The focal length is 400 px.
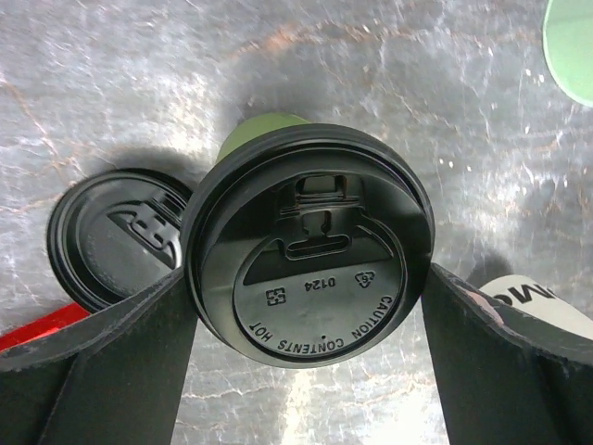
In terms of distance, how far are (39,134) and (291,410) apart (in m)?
0.265

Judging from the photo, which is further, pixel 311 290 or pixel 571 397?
pixel 311 290

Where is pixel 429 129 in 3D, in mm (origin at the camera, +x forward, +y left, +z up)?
(256, -86, 60)

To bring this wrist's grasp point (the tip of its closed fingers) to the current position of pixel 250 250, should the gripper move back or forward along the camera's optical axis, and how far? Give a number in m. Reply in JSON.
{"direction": "back", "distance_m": 0.027}

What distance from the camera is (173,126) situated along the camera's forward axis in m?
0.243

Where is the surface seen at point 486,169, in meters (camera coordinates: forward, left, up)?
(0.268, -0.131, 0.036)

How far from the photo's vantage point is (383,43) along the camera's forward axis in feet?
0.774

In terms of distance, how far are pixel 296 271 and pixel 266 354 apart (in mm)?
34

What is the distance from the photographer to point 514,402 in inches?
3.04

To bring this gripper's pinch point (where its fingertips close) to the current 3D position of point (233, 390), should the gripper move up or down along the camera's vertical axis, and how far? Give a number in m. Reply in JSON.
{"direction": "down", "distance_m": 0.112}

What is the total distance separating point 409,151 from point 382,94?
0.135 feet

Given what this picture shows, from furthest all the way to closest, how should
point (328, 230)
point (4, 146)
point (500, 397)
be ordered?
point (4, 146) > point (328, 230) > point (500, 397)

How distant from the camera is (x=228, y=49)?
0.759 ft

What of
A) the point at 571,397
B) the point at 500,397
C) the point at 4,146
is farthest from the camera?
the point at 4,146

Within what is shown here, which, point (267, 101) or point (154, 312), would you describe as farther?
point (267, 101)

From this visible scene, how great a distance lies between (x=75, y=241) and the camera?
0.239 m

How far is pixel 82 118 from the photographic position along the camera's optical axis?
0.238m

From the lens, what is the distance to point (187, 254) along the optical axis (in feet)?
0.411

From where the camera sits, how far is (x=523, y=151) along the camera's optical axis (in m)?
0.266

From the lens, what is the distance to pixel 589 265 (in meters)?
0.302

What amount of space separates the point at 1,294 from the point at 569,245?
0.405 metres

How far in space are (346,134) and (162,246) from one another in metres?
0.154

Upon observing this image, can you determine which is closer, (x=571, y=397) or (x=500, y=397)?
(x=571, y=397)

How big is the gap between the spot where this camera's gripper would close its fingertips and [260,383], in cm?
19.9

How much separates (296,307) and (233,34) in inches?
6.64

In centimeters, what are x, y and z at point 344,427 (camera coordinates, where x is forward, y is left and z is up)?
(33.7, -4.1, -17.5)

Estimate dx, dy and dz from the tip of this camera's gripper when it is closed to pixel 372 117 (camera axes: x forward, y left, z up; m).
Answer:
(0.101, -0.043, 0.085)
